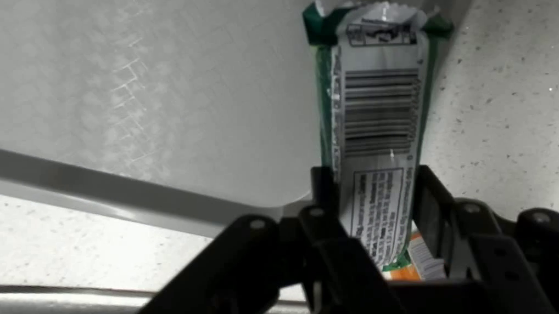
Between the green candy bar at 380,109 and the spot at pixel 89,111, the object deeper in the scene is the spot at pixel 89,111.
Going straight from the spot at pixel 213,186 to the green candy bar at 380,109 covers 5.6 inches.
The camera depth at the spot at pixel 501,213 is 10.8 inches.
